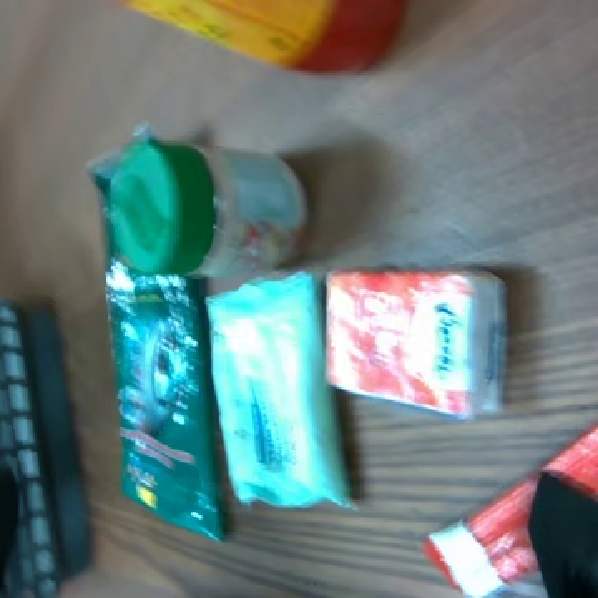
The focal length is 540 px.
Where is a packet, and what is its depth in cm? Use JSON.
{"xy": [273, 391], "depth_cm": 29.3}
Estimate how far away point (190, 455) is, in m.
0.38
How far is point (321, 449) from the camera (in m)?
0.28
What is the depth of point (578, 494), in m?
0.08
